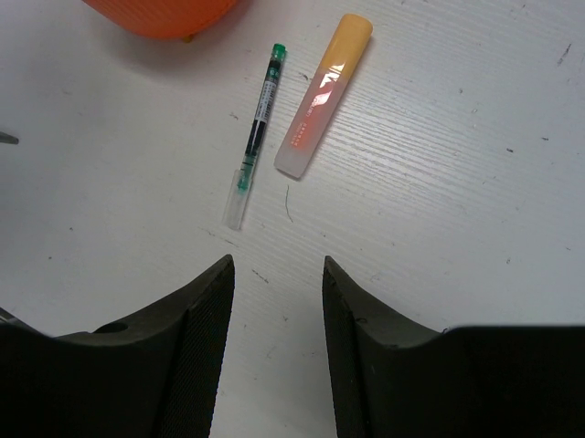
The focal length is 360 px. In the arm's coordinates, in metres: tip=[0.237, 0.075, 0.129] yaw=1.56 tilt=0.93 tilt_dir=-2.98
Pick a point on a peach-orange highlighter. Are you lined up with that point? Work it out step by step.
Peach-orange highlighter: at (324, 96)
Where the gripper would land if lowered straight down: (319, 250)
Gap right in the image ≈ 0.005 m
Gap up in the image ≈ 0.109 m
Image right, in the arm's axes = (cos(yaw), sin(yaw)) = (cos(1.56), sin(1.56)) = (0.011, 1.000)
Image up, in the arm's axes = (-sin(yaw), cos(yaw)) = (-1.000, 0.011)
Move = gap right * image right + gap up * image up = 0.005 * (0.011, 1.000) + 0.109 * (-1.000, 0.011) = (-0.109, 0.006) m
New position = tip + move = (0.237, 0.075) + (-0.109, 0.006) = (0.128, 0.081) m
Distance to move = sqrt((-0.109)^2 + 0.006^2) = 0.109 m
Lined up (within 0.02 m)? 0.109 >= 0.02, so no
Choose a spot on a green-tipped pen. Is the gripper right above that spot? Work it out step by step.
Green-tipped pen: at (256, 137)
Where the gripper would land if lowered straight down: (319, 250)
Gap right in the image ≈ -0.048 m
Gap up in the image ≈ 0.083 m
Image right, in the arm's axes = (cos(yaw), sin(yaw)) = (cos(1.56), sin(1.56)) = (0.011, 1.000)
Image up, in the arm's axes = (-sin(yaw), cos(yaw)) = (-1.000, 0.011)
Move = gap right * image right + gap up * image up = -0.048 * (0.011, 1.000) + 0.083 * (-1.000, 0.011) = (-0.084, -0.047) m
New position = tip + move = (0.237, 0.075) + (-0.084, -0.047) = (0.153, 0.028) m
Distance to move = sqrt((-0.084)^2 + (-0.047)^2) = 0.096 m
Lined up (within 0.02 m)? 0.096 >= 0.02, so no
